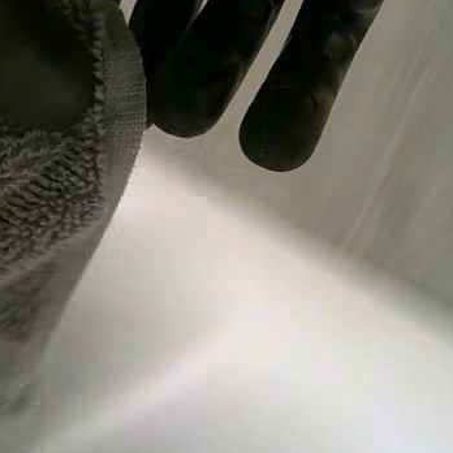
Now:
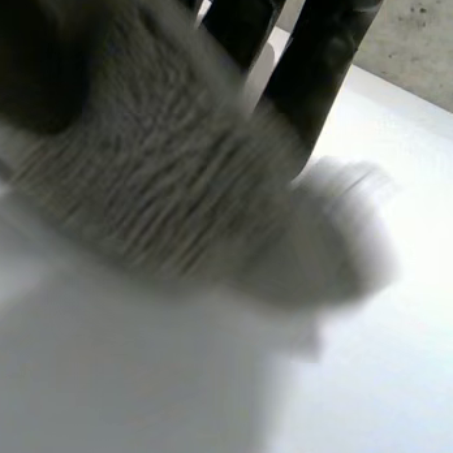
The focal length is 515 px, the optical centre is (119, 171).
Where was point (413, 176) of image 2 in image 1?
out of view
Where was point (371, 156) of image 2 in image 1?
out of view
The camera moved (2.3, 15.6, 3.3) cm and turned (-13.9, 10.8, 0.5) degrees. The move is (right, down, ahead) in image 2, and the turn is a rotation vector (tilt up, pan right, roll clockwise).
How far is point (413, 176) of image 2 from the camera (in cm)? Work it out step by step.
Match in image 1: out of view, so can't triangulate
Depth by eye ≈ 35.0 cm
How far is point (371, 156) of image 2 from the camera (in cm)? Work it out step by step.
Match in image 1: out of view, so can't triangulate
Depth by eye ≈ 35.3 cm
